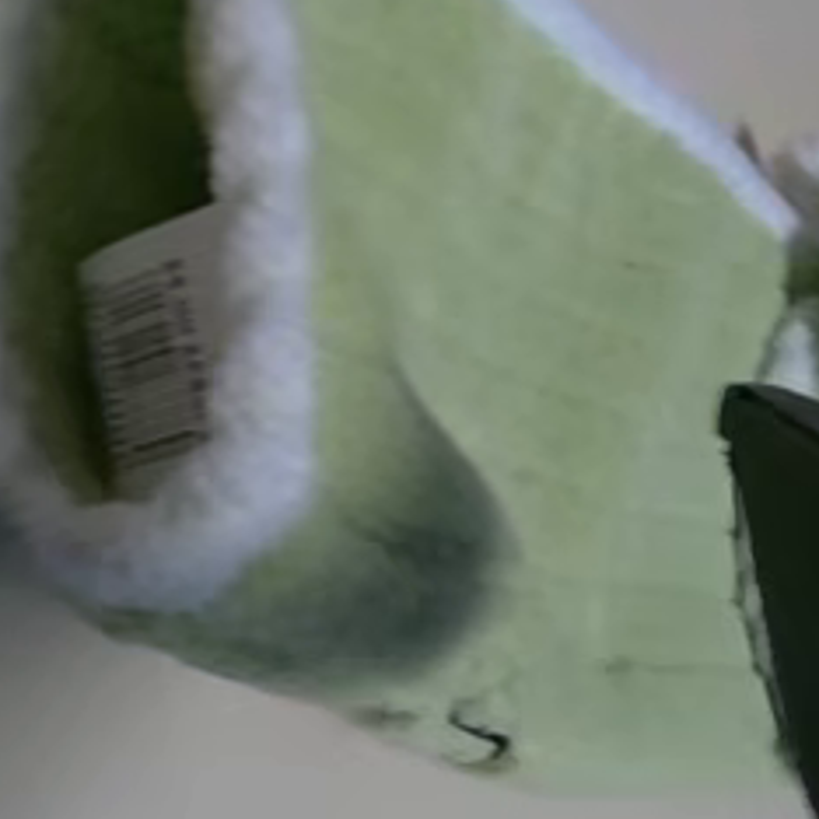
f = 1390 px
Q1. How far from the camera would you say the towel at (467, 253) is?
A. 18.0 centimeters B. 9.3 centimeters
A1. A

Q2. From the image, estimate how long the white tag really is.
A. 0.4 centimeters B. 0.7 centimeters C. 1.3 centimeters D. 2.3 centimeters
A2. D

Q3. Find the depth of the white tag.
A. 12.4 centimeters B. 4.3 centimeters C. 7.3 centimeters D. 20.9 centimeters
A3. A

